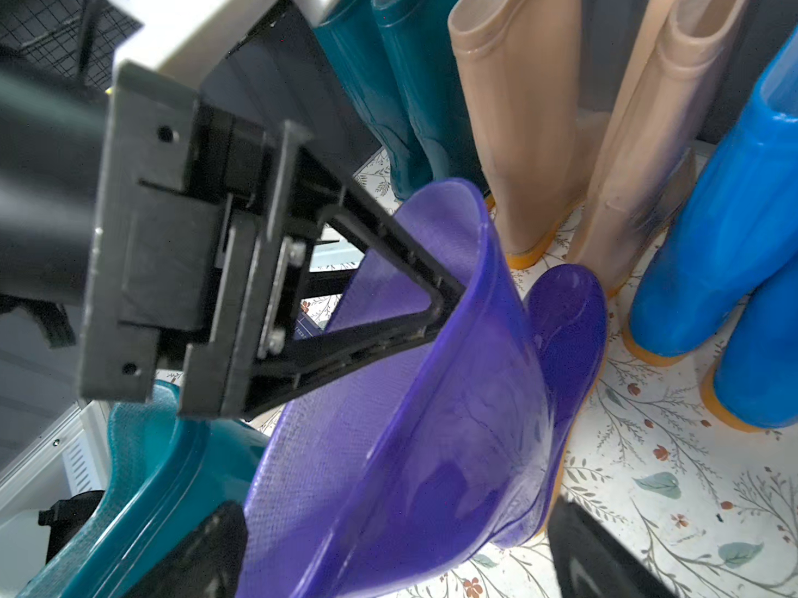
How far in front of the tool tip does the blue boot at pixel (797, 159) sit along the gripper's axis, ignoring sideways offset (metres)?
0.098m
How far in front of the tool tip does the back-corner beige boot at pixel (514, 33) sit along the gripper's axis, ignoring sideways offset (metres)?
0.235m
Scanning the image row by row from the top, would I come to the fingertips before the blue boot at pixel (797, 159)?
no
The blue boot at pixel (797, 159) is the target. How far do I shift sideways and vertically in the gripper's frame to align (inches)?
right: 6.3in, up: 2.9in
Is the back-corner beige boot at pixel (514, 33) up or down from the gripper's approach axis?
up
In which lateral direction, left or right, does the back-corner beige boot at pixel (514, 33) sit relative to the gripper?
right
